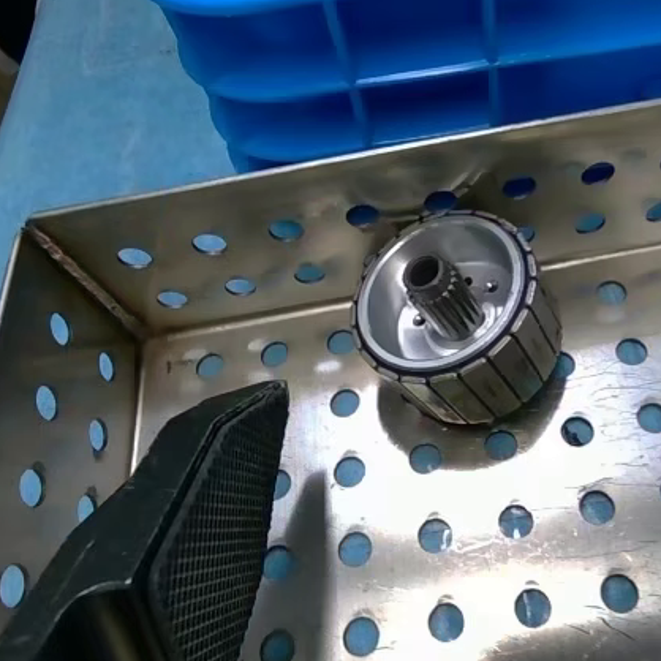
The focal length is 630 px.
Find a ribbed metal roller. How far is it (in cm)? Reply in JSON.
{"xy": [454, 318], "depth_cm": 9.9}
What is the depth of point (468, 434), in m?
0.120
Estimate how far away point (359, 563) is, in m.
0.110
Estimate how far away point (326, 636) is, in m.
0.105
